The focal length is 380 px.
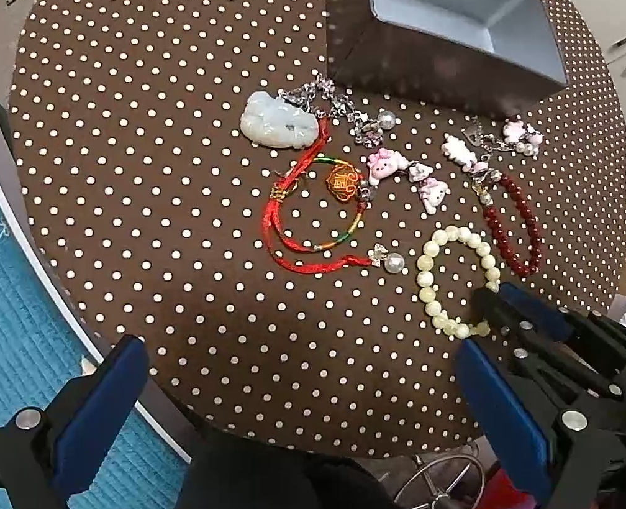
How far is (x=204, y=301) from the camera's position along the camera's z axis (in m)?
0.206

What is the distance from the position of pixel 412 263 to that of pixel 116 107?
21.1 cm

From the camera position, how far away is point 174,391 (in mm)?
197

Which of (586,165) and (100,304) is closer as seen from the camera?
(100,304)

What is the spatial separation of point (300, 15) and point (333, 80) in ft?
0.195

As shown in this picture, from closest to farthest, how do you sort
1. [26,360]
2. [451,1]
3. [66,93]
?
[66,93] < [451,1] < [26,360]

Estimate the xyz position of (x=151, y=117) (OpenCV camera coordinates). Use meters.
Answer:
(-0.096, -0.081, 0.203)

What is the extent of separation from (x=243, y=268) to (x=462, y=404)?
18.4cm

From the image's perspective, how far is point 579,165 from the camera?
30.4 cm

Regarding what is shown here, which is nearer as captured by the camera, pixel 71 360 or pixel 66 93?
pixel 66 93

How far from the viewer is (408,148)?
248 millimetres

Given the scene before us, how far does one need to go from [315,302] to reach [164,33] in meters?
0.200

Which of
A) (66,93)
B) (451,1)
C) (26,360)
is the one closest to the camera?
(66,93)

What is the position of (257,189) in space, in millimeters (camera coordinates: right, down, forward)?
(-32, -38, 219)

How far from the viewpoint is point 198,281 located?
8.09 inches

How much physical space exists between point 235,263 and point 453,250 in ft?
0.479

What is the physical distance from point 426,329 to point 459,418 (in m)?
0.078

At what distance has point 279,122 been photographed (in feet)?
0.706

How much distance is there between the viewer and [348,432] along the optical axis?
224mm

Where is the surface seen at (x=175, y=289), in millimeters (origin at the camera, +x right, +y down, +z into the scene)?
(-76, 20, 201)

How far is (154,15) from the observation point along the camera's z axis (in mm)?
206

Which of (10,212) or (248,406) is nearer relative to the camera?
(248,406)

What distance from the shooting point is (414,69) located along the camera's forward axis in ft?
0.685
